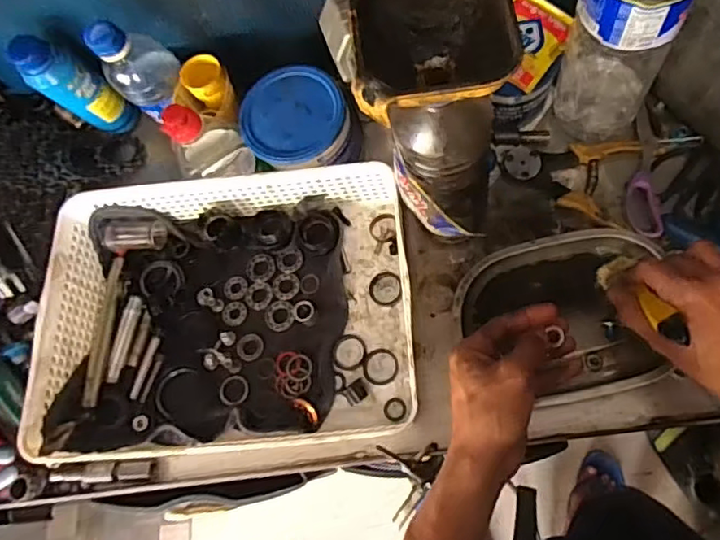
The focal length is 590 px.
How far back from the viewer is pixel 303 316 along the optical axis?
0.598 meters

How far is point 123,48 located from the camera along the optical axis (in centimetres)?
56.0

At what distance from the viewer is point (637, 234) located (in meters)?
0.554

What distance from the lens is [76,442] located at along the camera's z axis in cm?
55.8

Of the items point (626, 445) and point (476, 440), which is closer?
point (476, 440)

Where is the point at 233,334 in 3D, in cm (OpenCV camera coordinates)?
(-11.9, 6.1, 62.1)

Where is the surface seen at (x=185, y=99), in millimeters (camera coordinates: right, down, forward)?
(-170, -175, 618)

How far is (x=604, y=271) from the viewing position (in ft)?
1.833

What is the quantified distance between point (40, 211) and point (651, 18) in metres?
0.613

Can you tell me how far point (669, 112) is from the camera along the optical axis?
0.597 meters

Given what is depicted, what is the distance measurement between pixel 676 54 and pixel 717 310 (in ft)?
0.896

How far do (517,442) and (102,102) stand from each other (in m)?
0.538

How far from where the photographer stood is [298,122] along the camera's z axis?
0.574 m

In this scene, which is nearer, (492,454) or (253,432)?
(492,454)

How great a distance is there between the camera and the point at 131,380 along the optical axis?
625 millimetres

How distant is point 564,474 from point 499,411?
0.979 meters

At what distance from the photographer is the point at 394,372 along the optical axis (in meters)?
0.584

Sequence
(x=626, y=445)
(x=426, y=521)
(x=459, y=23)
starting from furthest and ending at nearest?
(x=626, y=445), (x=426, y=521), (x=459, y=23)

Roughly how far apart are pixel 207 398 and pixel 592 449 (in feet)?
3.290

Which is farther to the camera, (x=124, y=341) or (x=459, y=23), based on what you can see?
(x=124, y=341)

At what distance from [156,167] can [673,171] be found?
573 mm

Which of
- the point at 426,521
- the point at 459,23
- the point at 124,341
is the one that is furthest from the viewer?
the point at 124,341

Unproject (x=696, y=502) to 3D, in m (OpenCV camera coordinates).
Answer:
(0.696, 0.475, 1.171)
